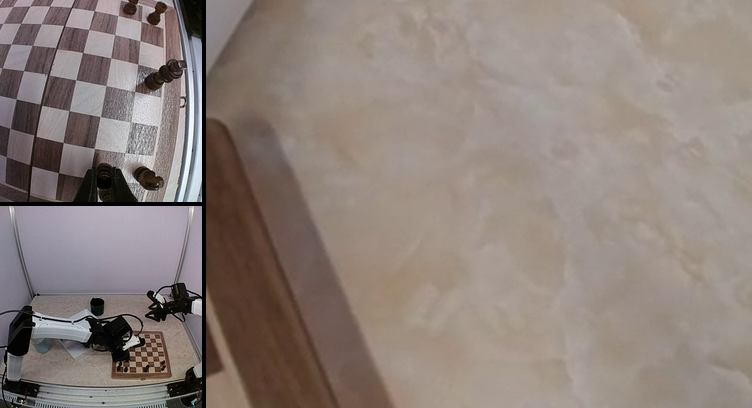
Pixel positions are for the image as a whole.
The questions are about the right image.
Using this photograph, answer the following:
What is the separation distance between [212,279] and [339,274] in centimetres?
4.6

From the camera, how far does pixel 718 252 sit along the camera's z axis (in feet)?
0.99

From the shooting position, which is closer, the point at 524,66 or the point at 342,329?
the point at 342,329

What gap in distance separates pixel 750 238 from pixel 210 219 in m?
0.18

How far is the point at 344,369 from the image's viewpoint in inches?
10.79

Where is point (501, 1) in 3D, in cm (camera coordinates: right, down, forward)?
(0.9, -8.0, 34.1)

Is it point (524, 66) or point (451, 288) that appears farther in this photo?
point (524, 66)

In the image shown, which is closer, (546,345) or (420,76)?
(546,345)

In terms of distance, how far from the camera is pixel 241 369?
246 mm

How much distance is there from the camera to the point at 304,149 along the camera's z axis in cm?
30.5

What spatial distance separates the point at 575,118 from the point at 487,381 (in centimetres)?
10.3

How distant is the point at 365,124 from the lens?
312 mm

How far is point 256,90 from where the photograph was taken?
313 mm

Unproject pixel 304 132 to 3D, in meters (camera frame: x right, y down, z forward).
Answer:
(-0.062, -0.026, 0.308)

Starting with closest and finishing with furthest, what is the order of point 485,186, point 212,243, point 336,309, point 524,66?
point 212,243
point 336,309
point 485,186
point 524,66

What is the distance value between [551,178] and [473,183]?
0.091ft

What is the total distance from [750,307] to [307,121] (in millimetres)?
169

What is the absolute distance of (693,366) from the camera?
0.28 meters

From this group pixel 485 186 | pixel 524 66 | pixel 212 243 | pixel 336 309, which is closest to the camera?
pixel 212 243

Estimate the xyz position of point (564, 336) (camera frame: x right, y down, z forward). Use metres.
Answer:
(0.028, 0.043, 0.286)

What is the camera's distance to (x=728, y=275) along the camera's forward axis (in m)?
0.30

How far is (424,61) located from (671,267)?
0.387 feet

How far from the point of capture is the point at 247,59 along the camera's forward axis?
1.045 feet
